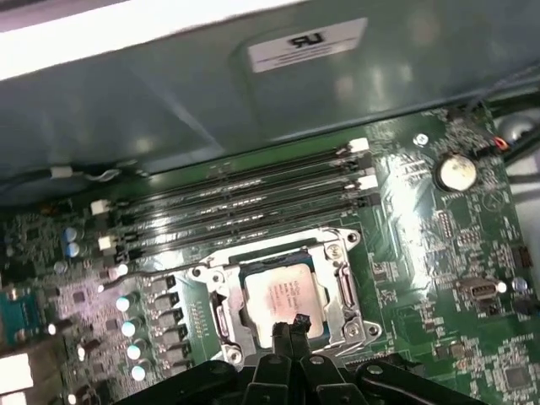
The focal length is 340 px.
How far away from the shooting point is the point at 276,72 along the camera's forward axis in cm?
10.2

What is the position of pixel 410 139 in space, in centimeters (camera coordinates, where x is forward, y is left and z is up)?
(19.7, -8.4, 4.0)

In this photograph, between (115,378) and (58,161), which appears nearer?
(58,161)

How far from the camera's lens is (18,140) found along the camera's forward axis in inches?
4.53

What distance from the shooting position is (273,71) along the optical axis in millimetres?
100

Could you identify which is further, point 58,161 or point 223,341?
point 223,341

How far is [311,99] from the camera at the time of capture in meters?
0.138

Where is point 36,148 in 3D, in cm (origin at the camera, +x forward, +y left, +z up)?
(12.7, 8.9, 2.2)

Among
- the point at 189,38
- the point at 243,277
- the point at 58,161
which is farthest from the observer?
the point at 243,277

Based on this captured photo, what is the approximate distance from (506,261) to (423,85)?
4.68 inches

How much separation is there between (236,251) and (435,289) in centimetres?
12.0

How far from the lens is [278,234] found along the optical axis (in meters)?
0.199

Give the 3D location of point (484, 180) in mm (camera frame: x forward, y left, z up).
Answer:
(195, -127, 15)

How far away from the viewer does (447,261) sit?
0.642 ft

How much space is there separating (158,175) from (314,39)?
0.144m

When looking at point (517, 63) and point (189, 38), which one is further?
point (517, 63)

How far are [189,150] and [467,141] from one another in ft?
0.529

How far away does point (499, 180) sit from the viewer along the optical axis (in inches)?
7.67

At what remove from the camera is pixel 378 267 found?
7.77 inches

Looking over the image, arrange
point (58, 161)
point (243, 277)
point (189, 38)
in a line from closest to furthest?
point (189, 38), point (58, 161), point (243, 277)

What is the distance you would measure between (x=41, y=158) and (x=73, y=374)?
0.142 metres

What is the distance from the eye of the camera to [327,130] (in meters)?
0.194

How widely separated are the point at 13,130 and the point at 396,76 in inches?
5.40
